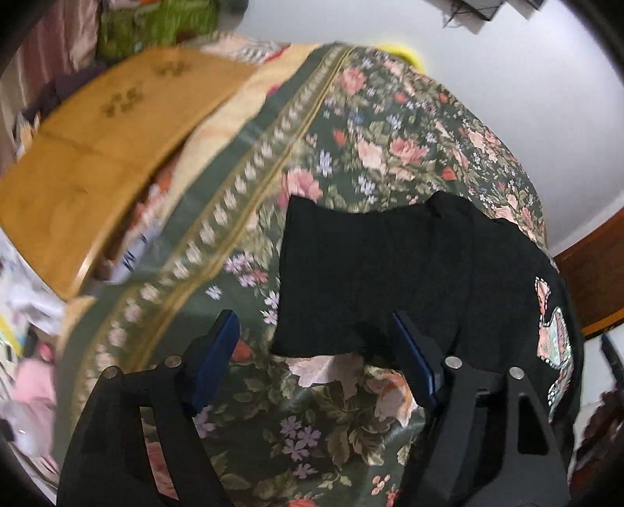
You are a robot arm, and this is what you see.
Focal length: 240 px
If you stretched a string from the surface at (x=428, y=148) straight to the surface at (x=260, y=425), how long would it be, in cm?
41.3cm
What's the z-distance of the surface at (x=207, y=322) from the camera, in cm?
13.2cm
closer to camera: the surface at (x=260, y=425) or the surface at (x=272, y=78)?
the surface at (x=260, y=425)
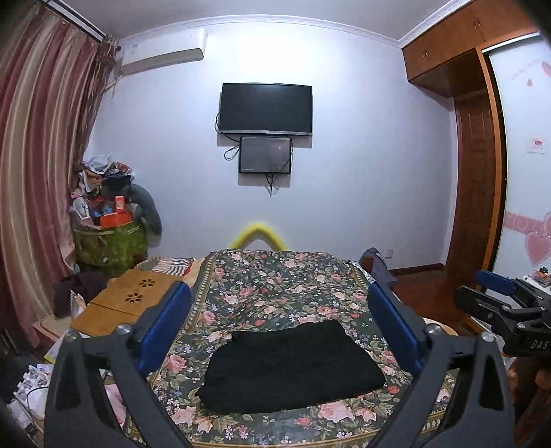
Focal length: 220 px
If you stretched a string from the surface at (x=263, y=142) straight to the surface at (x=295, y=384), how long would it be, in cm?
155.9cm
What's the z-distance of the surface at (x=263, y=142) from the camera, in cm?
157.3cm
closer to camera: the surface at (x=212, y=145) or the surface at (x=295, y=384)?
the surface at (x=295, y=384)
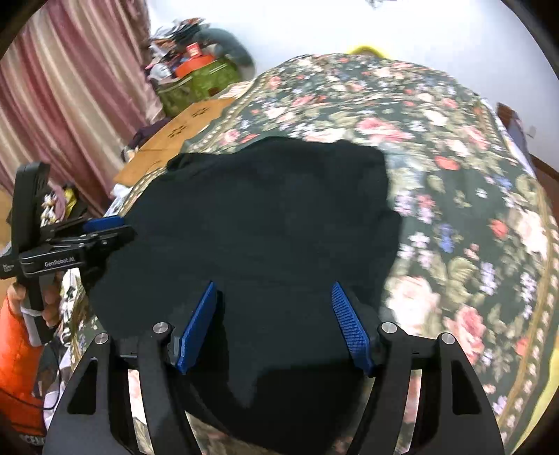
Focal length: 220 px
If you stretched a string from the surface at (x=254, y=251) straight to the surface at (x=376, y=82), how long would it be, in cm?
60.6cm
What's the z-distance of the surface at (x=376, y=82) from the camera, in cm?
44.6cm
closer to camera: the surface at (x=357, y=76) or the surface at (x=438, y=314)?
the surface at (x=438, y=314)
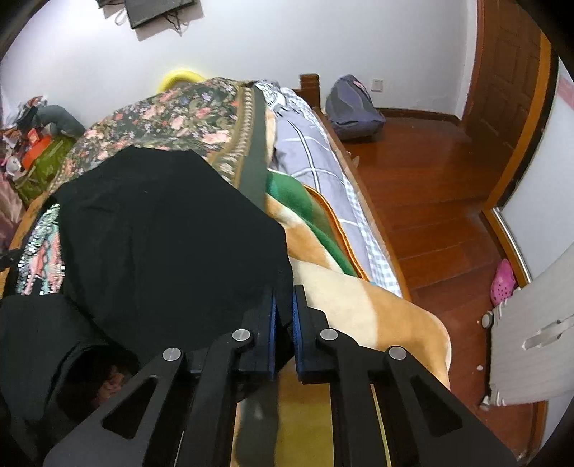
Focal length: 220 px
If you stretched a string from the surface at (x=234, y=113) straight to the surface at (x=398, y=254), how long would it be, in cm?
70.4cm
What's the z-distance of the surface at (x=392, y=79) from the camera, in cm?
108.6cm
closer to camera: the surface at (x=224, y=87) or the surface at (x=149, y=92)?
the surface at (x=224, y=87)
